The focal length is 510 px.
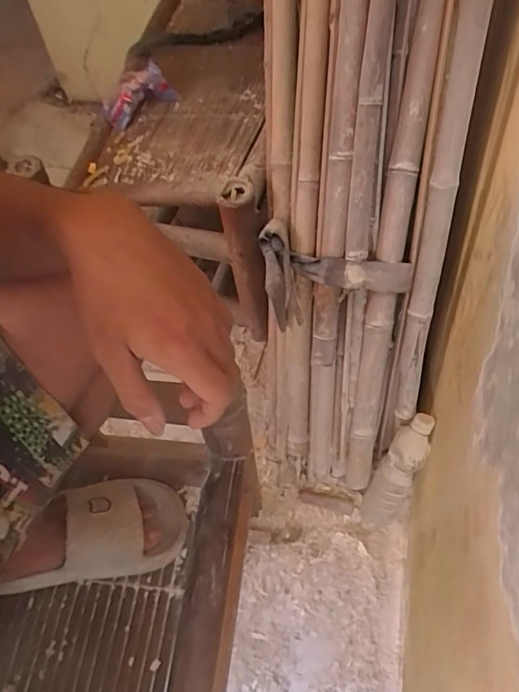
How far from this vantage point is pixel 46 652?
22.81 inches

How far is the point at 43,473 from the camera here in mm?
436

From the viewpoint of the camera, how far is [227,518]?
63.3cm

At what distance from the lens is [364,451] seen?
89.8cm

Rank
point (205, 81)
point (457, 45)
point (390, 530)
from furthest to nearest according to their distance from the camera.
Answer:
point (205, 81), point (390, 530), point (457, 45)

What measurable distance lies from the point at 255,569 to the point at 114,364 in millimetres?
740

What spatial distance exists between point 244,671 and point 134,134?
3.441 feet

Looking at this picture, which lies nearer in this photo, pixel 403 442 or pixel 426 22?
pixel 426 22

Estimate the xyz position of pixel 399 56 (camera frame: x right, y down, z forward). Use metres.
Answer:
(0.195, -0.403, 0.708)

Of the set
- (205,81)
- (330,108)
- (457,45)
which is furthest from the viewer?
(205,81)

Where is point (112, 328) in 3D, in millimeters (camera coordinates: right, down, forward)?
(-81, -10, 280)

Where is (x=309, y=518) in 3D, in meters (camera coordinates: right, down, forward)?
(0.094, 0.321, 0.947)

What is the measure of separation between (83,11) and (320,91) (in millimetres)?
1223

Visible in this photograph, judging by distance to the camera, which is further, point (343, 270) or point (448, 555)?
point (343, 270)

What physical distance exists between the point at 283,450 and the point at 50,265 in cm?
68.2

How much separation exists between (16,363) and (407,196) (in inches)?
22.69

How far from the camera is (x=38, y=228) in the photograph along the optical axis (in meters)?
0.304

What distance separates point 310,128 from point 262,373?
1.733ft

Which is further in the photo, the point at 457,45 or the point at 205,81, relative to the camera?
the point at 205,81

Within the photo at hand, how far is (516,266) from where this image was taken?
53.0cm

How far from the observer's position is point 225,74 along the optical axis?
3.662ft

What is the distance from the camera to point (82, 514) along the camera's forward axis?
1.928 ft

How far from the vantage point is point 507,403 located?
0.505 metres
